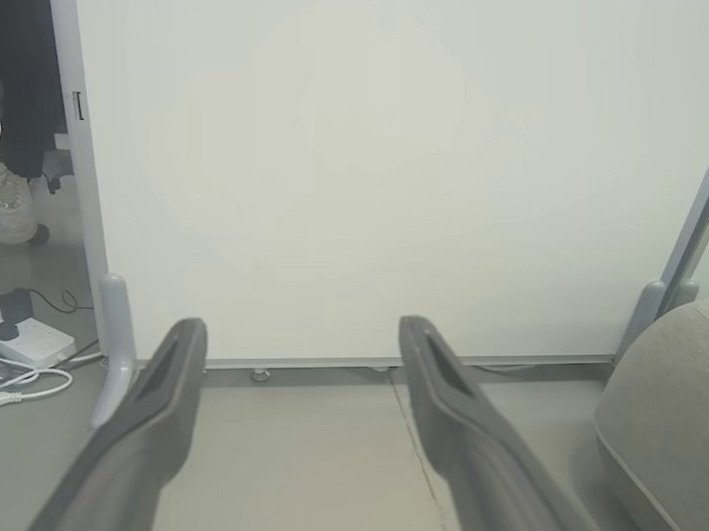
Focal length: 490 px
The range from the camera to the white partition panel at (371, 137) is 71.5 cm.
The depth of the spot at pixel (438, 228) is 80.1 cm.
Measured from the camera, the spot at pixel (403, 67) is 68.1 cm away.
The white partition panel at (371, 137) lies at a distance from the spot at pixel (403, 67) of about 10.0 cm.
